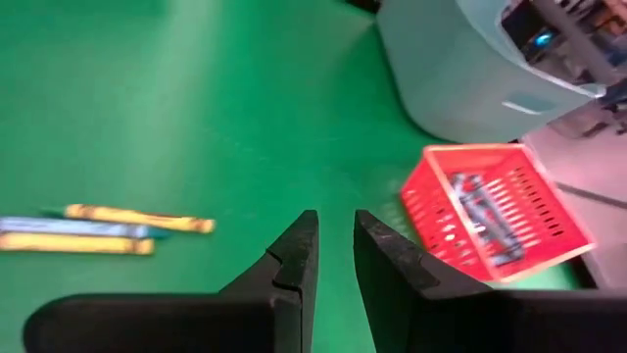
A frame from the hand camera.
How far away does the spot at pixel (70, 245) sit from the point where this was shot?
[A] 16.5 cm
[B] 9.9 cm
[A] 16.5 cm

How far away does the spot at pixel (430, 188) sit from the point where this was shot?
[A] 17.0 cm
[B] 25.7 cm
[B] 25.7 cm

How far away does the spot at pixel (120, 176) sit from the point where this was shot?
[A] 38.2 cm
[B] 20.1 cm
[B] 20.1 cm

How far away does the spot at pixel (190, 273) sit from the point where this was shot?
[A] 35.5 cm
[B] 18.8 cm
[B] 18.8 cm

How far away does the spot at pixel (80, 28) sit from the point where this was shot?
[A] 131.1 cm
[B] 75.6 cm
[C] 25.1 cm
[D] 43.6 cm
[C] 25.1 cm

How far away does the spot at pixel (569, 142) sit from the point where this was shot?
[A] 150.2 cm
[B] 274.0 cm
[B] 274.0 cm

